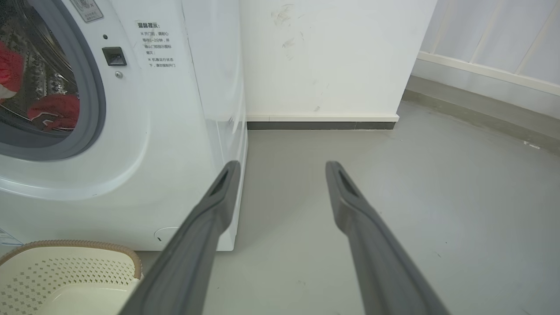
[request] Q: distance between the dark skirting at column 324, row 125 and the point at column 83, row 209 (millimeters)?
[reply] 860
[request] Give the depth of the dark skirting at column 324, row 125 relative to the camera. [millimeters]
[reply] 987
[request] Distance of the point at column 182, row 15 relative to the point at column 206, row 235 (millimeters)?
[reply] 236
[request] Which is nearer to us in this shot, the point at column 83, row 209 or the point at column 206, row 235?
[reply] point at column 206, row 235
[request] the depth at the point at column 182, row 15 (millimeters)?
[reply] 217
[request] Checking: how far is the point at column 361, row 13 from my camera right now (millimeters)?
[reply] 712
